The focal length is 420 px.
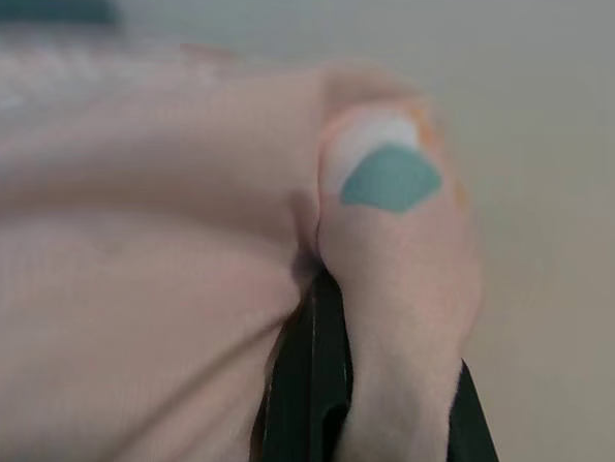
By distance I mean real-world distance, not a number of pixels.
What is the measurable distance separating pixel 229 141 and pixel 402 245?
0.131 ft

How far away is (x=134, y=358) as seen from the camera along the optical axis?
7.0cm

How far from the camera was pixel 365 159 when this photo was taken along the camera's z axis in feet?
0.281

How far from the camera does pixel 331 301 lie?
0.080 meters

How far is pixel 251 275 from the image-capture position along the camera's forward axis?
0.286ft

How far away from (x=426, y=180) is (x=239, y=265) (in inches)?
1.68

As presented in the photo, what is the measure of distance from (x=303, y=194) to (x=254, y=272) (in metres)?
0.019

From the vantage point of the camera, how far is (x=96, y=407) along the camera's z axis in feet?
0.209

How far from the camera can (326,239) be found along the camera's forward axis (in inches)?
3.35

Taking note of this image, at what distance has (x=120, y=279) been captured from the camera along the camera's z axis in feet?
0.254

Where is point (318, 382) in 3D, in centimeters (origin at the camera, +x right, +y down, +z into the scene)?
(0.2, 2.4, 6.5)

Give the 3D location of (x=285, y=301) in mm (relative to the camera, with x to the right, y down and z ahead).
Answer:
(-5, 14, 87)

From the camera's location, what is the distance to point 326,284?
0.273 feet

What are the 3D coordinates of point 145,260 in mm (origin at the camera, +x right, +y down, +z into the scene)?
(-31, 6, 81)

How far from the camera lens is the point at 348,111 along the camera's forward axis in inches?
3.68

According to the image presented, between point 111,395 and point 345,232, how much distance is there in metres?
0.048

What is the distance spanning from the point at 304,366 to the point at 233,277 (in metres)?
0.025
